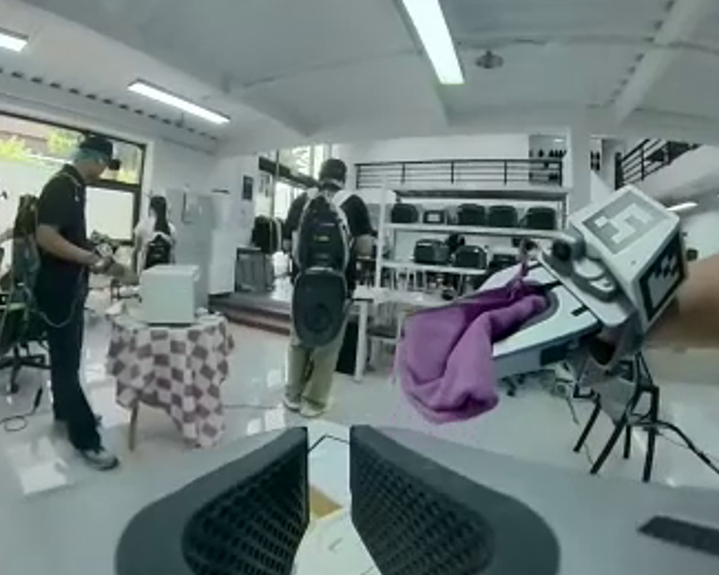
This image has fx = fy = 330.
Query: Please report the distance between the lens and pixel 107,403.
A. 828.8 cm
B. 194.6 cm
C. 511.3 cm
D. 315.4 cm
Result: B
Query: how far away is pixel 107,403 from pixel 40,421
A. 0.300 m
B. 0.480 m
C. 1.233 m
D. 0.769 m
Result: B
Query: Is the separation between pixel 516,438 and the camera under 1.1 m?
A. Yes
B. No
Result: B
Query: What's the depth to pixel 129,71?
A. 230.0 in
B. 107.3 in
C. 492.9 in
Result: B
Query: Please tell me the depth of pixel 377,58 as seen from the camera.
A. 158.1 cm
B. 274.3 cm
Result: B
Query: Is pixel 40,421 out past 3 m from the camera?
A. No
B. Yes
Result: A
